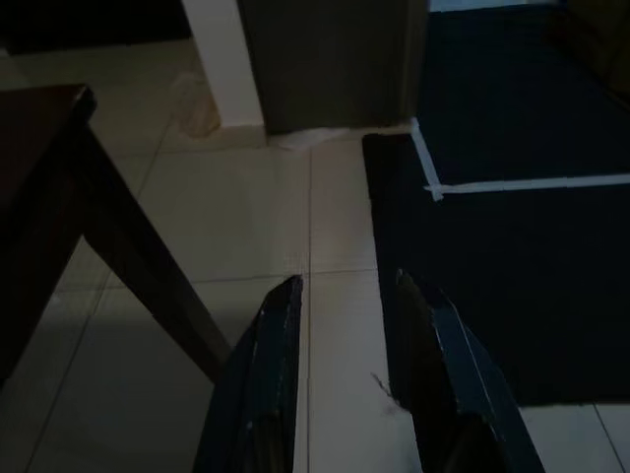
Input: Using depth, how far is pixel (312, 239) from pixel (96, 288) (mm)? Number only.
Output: 532
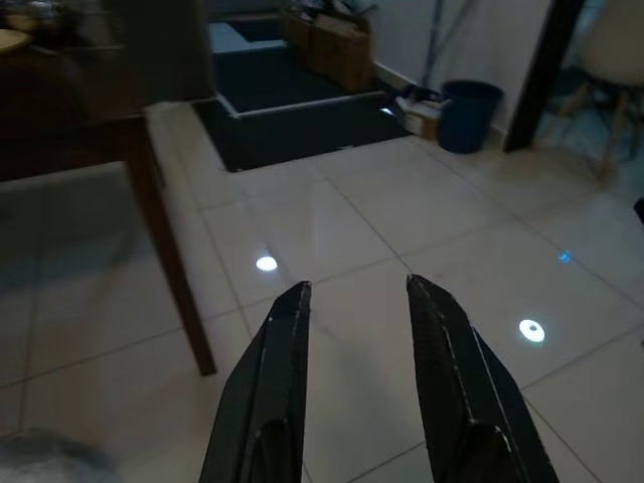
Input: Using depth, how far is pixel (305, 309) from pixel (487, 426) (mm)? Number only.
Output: 52
